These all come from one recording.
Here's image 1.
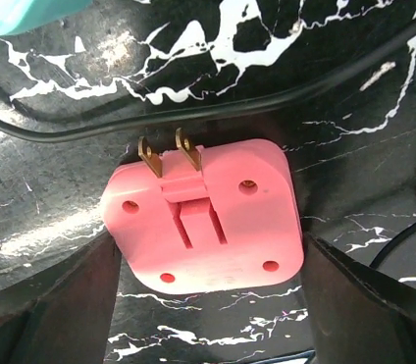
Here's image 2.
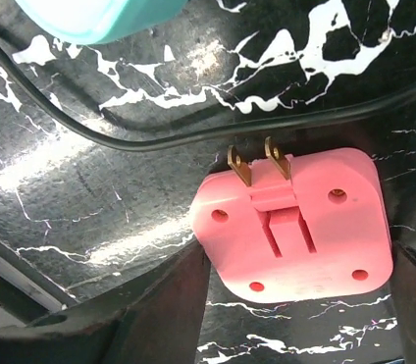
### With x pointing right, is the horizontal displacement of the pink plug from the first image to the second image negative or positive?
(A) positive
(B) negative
A

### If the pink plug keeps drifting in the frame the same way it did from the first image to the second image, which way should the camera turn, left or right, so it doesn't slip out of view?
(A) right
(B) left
A

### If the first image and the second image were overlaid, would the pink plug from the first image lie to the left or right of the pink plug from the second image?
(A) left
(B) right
A

